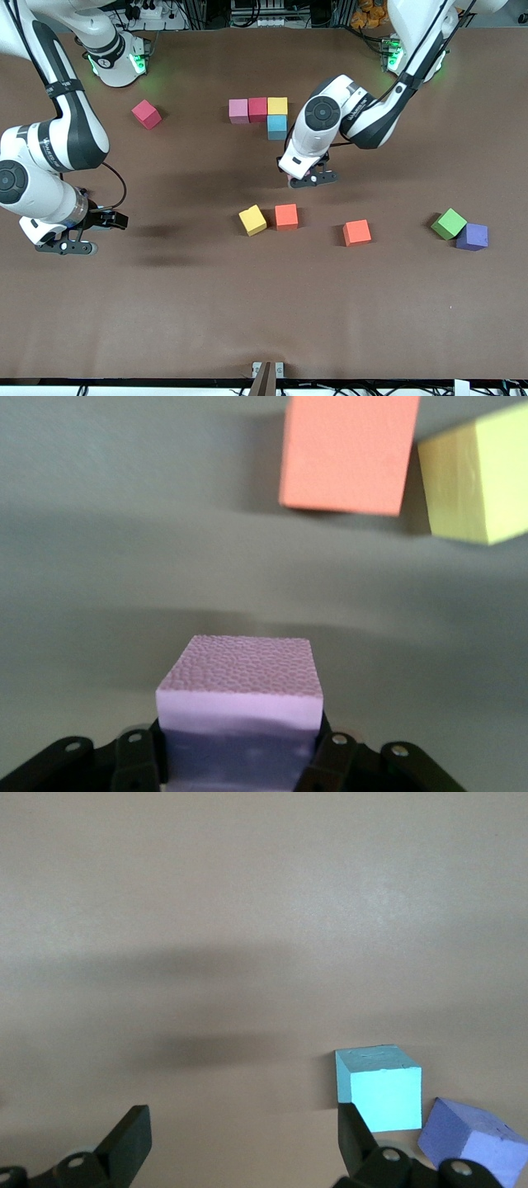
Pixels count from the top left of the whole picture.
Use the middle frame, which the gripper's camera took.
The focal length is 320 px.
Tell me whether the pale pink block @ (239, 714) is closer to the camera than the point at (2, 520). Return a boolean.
True
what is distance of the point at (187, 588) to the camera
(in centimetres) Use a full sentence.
The point at (187, 588) has a depth from the camera of 23.3 cm.
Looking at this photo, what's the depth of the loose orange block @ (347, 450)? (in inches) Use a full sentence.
The estimated depth of the loose orange block @ (347, 450) from the camera is 6.0 in.
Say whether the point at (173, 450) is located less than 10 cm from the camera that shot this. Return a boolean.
False
